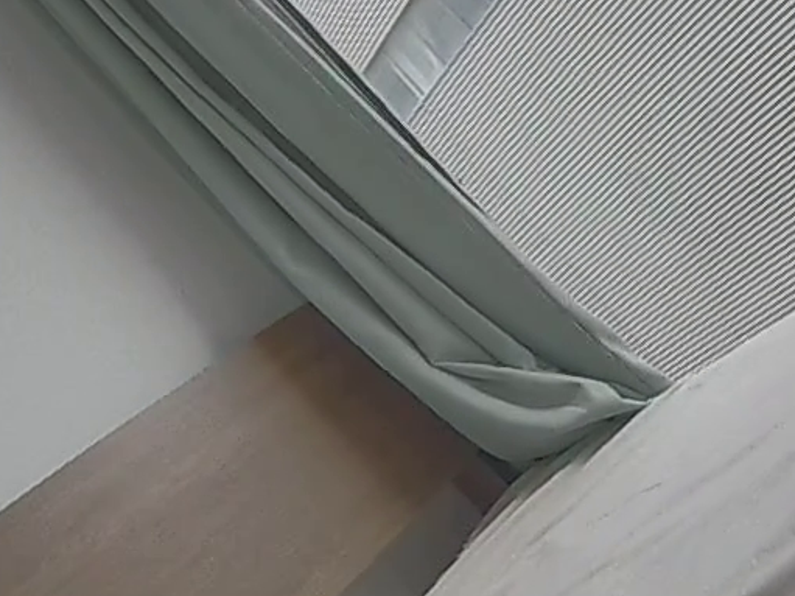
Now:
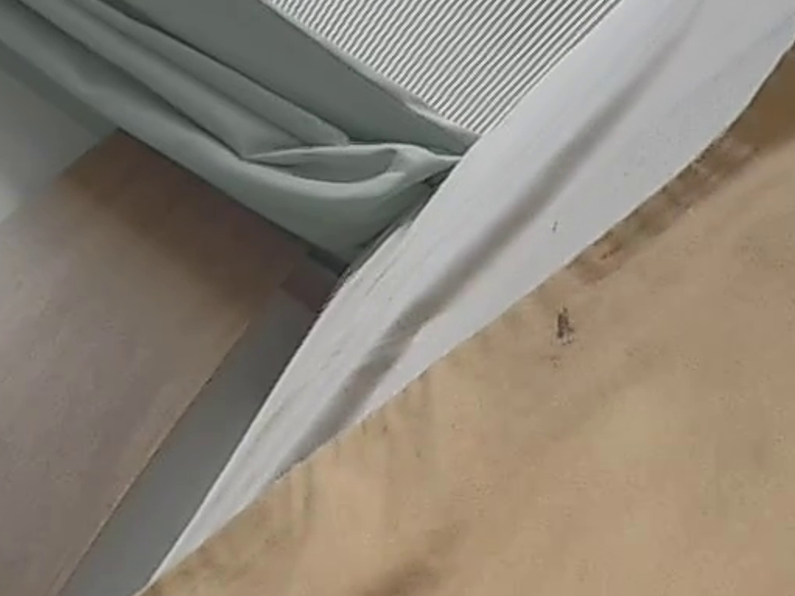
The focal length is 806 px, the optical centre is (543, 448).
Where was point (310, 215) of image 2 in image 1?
[487, 429]
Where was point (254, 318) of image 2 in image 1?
[417, 513]
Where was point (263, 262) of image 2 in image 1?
[435, 460]
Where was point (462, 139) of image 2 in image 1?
[650, 383]
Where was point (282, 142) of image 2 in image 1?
[471, 354]
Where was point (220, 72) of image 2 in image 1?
[422, 273]
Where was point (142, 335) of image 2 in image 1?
[304, 516]
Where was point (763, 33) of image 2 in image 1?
out of view
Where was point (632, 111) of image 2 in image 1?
out of view
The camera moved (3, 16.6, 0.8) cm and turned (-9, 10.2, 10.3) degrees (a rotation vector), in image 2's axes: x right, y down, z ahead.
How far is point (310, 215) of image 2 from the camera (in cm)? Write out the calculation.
In image 1: (487, 429)
Lens distortion: too large to triangulate
Depth ≈ 115.1 cm
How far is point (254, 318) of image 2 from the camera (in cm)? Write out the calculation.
In image 1: (417, 513)
Lens distortion: too large to triangulate
Depth ≈ 119.6 cm
